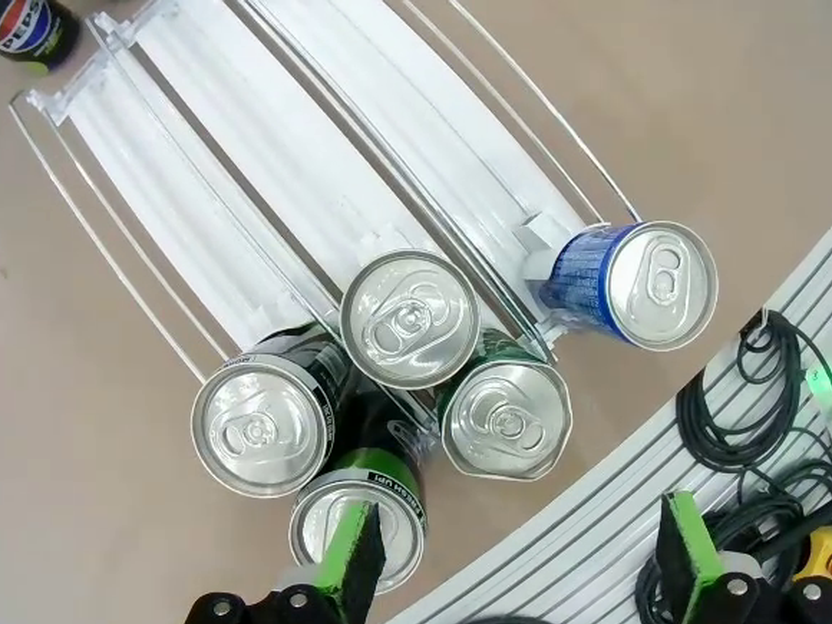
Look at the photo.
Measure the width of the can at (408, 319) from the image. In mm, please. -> 49 mm
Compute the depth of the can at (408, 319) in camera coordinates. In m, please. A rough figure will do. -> 0.18 m
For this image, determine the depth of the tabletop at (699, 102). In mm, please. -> 315 mm
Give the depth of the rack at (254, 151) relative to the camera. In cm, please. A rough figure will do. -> 29 cm
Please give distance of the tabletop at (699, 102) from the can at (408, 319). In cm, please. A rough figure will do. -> 29 cm
